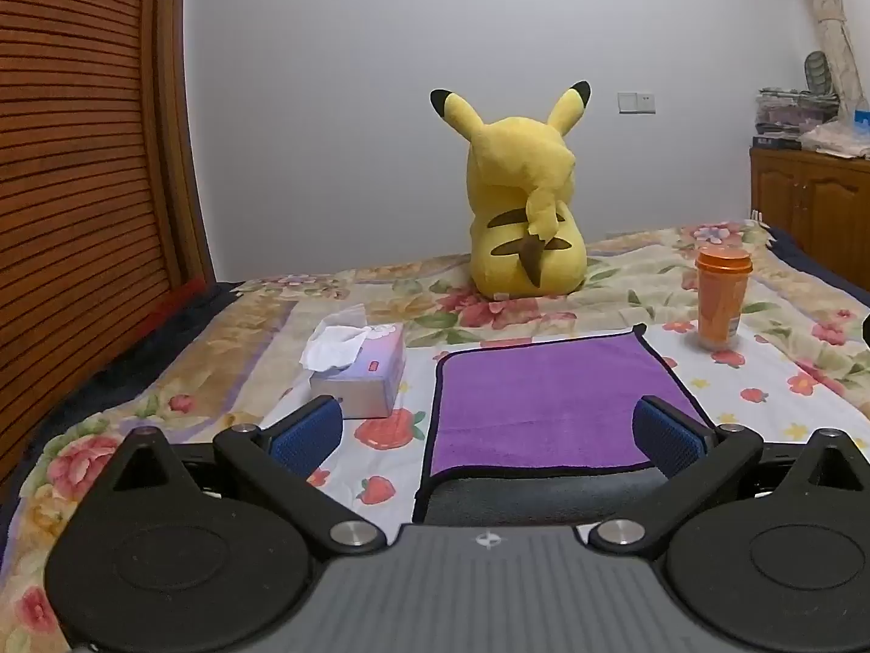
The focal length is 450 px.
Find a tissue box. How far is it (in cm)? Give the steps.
Position in the image: (366, 388)
Endpoints: (355, 358), (390, 413)
Span in pixels = √((390 - 355)² + (413 - 358)²) = 65 px
Actual span ≈ 7.3 cm
Distance from the camera = focal length · actual span / span in pixels = 450 · 7.3 / 65 = 50.5 cm
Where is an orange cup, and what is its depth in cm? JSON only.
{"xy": [724, 267], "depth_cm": 52.9}
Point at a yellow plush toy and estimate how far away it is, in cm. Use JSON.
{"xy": [528, 245], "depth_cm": 81.4}
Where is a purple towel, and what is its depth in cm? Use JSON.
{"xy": [552, 405], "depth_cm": 49.2}
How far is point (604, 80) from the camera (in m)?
1.70
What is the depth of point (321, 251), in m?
1.85
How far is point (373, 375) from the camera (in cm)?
48.1
